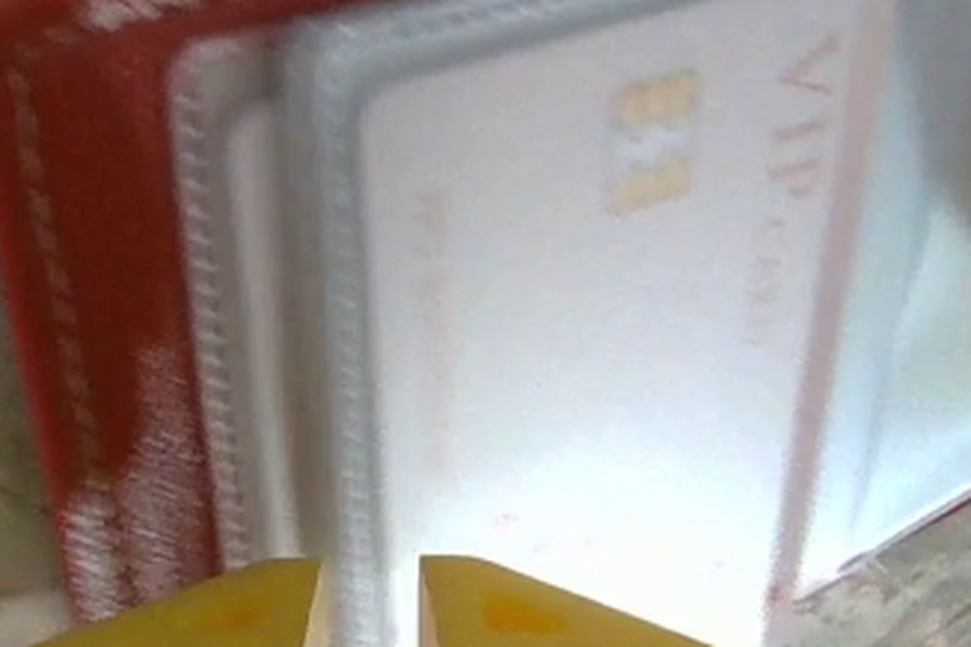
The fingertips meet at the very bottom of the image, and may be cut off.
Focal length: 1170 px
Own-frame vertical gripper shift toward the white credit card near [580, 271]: Up
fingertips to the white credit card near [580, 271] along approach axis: 2cm
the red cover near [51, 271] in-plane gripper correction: Left by 2cm, up by 3cm
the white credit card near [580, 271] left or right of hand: Right
